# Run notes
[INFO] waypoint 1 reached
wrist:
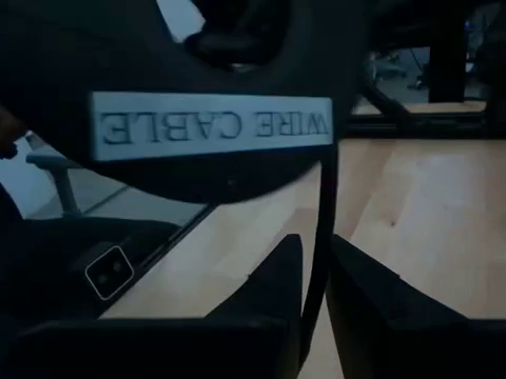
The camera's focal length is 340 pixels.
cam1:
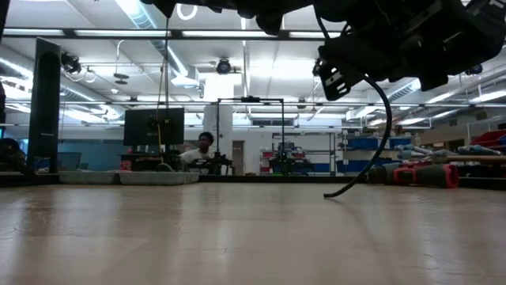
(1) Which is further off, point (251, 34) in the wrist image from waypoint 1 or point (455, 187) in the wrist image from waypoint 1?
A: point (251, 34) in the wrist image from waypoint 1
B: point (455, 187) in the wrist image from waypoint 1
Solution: B
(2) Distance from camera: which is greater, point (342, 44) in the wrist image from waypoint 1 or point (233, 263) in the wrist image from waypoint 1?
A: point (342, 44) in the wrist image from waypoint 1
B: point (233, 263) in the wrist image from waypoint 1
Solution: B
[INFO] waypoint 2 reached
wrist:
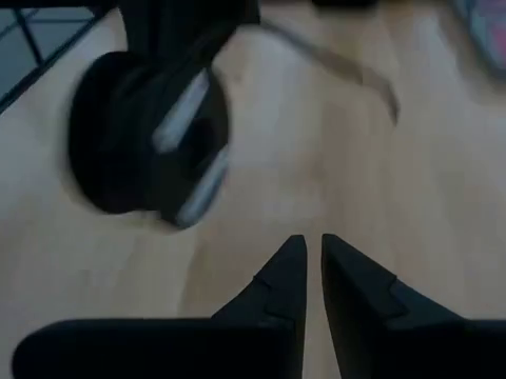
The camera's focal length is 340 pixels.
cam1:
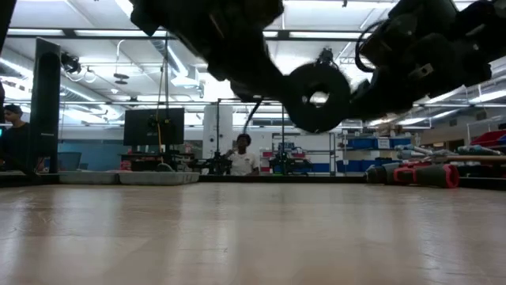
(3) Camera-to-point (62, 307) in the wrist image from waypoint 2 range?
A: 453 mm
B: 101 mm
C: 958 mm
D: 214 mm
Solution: D
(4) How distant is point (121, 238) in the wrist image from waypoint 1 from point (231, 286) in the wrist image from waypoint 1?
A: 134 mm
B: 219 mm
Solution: A
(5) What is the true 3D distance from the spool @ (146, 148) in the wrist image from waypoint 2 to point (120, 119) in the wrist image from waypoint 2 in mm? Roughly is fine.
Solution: 14 mm.
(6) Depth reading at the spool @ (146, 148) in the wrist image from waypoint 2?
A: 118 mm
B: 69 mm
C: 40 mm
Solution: A
